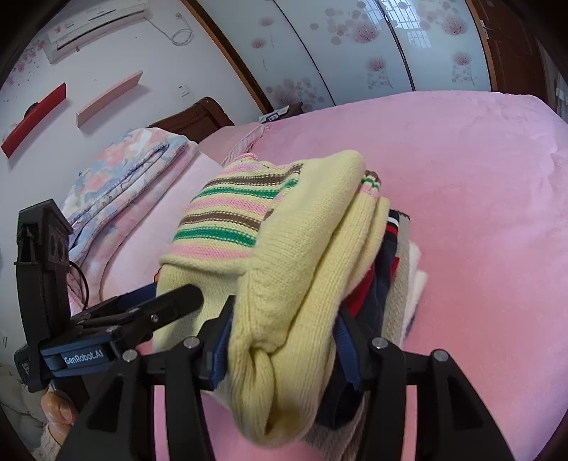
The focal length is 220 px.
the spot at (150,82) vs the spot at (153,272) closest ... the spot at (153,272)
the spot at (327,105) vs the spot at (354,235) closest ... the spot at (354,235)
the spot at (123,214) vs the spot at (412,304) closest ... the spot at (412,304)
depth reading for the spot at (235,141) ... 1.059 metres
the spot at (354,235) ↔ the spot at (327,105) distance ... 1.949 metres
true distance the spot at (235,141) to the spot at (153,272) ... 0.834 metres
